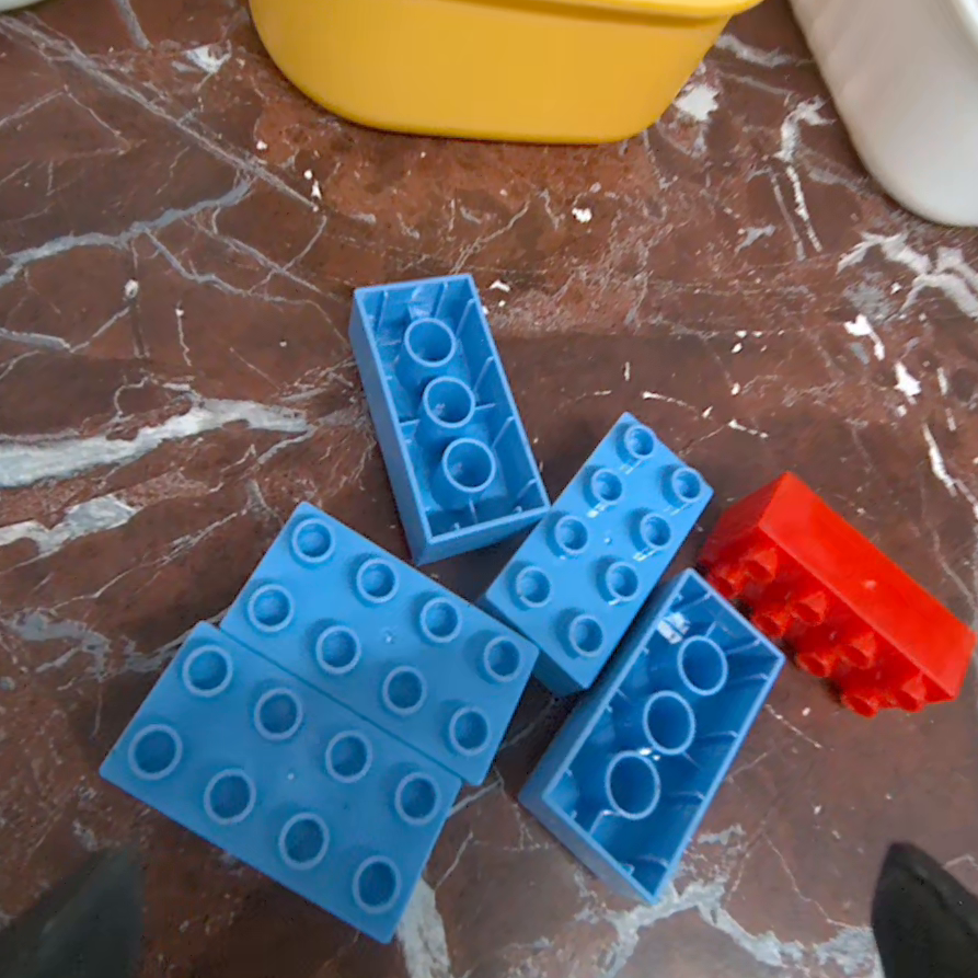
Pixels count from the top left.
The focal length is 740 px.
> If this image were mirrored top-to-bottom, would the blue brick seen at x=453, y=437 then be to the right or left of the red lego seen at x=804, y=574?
Left
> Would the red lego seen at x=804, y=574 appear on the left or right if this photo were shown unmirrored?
Right
